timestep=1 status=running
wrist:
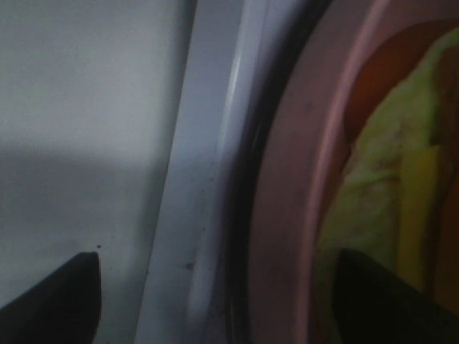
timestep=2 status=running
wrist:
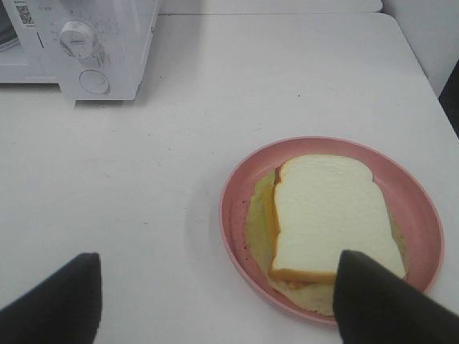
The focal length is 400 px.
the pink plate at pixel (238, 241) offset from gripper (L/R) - Right: 2.6 cm.
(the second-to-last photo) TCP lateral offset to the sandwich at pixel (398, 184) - Right: 5.4 cm.
